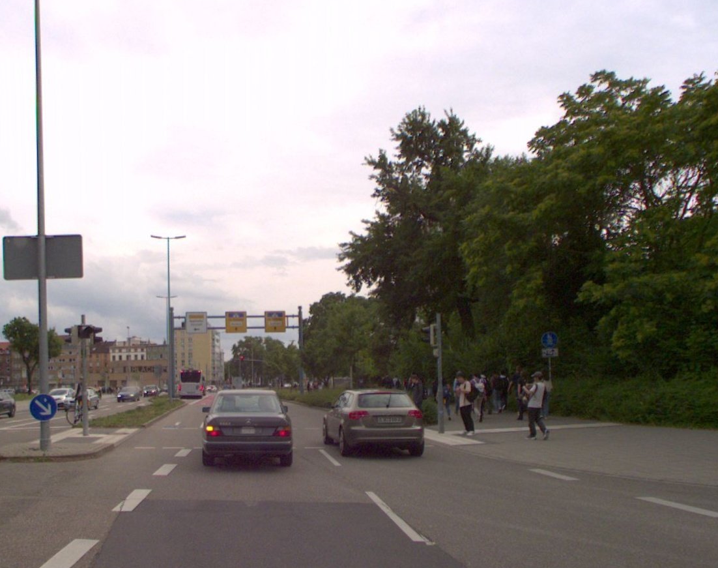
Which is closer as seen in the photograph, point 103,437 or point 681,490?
point 681,490

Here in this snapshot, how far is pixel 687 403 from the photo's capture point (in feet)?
60.8

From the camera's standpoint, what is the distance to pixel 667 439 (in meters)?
15.6

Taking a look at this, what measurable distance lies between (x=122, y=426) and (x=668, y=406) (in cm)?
1609

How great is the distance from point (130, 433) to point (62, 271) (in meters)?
6.07

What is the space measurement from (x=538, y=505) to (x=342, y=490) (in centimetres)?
252

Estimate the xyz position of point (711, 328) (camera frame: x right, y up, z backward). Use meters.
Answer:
(9.80, -1.44, -20.56)

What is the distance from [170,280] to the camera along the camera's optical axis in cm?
4549

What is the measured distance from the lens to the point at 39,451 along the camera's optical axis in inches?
460

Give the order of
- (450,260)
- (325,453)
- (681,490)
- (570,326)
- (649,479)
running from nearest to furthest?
(681,490), (649,479), (325,453), (570,326), (450,260)

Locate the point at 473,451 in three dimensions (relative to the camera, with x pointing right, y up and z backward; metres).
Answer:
(2.42, -3.69, -14.38)

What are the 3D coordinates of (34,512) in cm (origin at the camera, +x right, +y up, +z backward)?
(-373, -255, -644)

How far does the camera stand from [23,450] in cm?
1180

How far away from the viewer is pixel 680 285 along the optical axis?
20874 mm

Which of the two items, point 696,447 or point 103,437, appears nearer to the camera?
point 696,447

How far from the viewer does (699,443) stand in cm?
1488

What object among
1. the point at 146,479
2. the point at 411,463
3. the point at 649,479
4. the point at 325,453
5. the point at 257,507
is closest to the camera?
the point at 257,507

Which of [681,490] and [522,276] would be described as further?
[522,276]

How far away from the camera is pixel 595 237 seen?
98.9ft

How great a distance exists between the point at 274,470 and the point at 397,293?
33524 mm

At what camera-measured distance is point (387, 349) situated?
2633 inches

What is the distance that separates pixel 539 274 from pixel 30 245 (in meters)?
18.3

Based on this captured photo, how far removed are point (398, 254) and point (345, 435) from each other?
93.5ft
